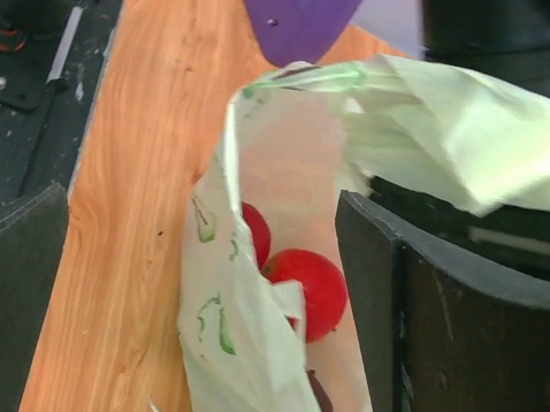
Straight-line from the fingertips, is the red fruit at pixel 300,265 further than 20 centimetres away? Return a boolean.
True
Assuming the red fruit at pixel 300,265 stays put, should the plastic bag at pixel 419,123 be carried down or up in the picture to reach it?
Down.
What depth direction, closer to the camera or farther from it, takes the plastic bag at pixel 419,123 to the red fruit at pixel 300,265?
Farther.
